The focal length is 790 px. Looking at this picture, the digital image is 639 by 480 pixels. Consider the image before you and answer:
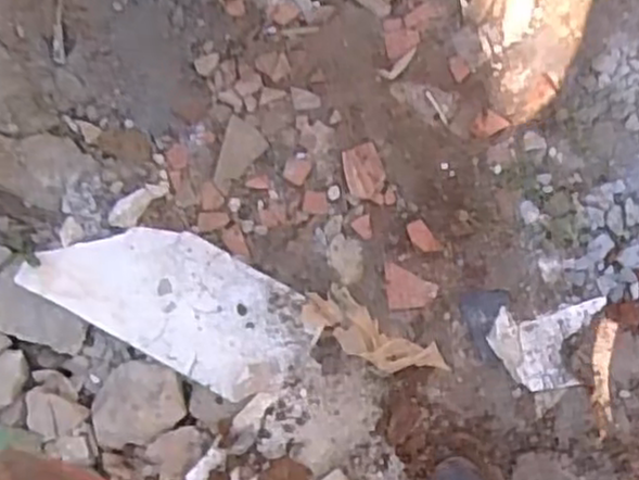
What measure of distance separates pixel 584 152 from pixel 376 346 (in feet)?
1.381

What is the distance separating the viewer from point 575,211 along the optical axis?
3.779 ft

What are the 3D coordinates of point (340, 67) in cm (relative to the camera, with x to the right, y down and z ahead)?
(3.3, -25.3, 120.3)

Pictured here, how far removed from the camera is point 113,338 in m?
1.206

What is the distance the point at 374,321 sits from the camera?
1172 mm

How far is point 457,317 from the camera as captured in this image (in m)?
1.168

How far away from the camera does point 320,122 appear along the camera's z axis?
3.940ft

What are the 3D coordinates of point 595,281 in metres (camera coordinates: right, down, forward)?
(0.411, 0.061, 1.145)

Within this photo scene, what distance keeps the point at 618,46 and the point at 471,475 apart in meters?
0.654

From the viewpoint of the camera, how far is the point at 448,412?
1.151 metres

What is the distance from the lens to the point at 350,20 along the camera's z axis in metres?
1.209

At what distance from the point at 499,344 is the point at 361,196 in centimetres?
30.2

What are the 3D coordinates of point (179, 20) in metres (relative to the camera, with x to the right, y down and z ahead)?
(-0.199, -0.318, 1.220)

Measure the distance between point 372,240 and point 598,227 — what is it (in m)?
0.337

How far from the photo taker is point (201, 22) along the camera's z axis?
121.9 cm

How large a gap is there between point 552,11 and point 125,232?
70.5 cm

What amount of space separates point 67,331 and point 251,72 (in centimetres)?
46.3

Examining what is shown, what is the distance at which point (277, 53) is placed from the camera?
1213 millimetres
